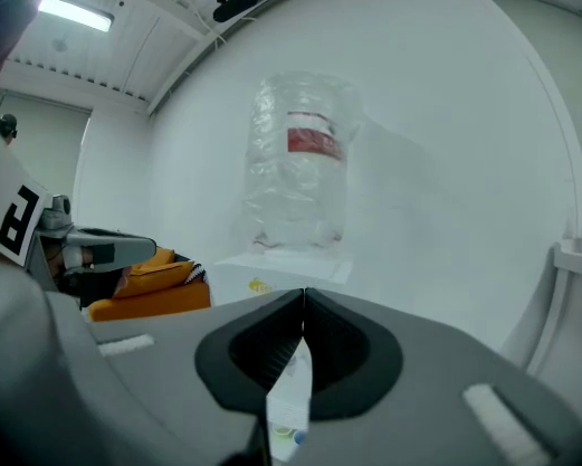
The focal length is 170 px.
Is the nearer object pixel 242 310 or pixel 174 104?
pixel 242 310

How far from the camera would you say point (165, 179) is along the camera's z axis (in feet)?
4.801

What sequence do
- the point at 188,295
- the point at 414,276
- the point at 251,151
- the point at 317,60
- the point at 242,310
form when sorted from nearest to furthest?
the point at 242,310, the point at 251,151, the point at 414,276, the point at 317,60, the point at 188,295

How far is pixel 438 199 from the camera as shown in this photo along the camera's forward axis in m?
0.392

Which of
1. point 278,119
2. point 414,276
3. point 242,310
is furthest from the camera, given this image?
point 414,276

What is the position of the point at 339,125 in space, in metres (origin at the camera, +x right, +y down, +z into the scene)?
(0.114, -0.258, 0.347)

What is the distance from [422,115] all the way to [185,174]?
60.14 inches

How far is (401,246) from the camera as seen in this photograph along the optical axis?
46.2cm

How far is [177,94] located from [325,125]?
8.405ft

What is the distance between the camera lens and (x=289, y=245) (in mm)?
377

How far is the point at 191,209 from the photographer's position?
112.9 centimetres

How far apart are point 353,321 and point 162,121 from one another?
2.979 meters

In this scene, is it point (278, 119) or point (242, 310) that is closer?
point (242, 310)

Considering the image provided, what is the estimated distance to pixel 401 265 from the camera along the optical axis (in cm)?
46.3

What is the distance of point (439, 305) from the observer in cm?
39.7

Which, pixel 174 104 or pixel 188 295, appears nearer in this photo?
pixel 188 295

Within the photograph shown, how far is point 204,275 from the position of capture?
1.046 meters

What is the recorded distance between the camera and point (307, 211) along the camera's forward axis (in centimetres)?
34.9

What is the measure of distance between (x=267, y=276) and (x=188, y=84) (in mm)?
2416

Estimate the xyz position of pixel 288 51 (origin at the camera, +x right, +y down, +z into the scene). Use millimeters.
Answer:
(-38, -1023, 642)

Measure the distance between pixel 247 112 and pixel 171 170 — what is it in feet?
3.544

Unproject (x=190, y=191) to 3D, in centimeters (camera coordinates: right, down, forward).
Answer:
(-75.4, -28.8, 114.5)

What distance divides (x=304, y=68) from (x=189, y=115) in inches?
49.78
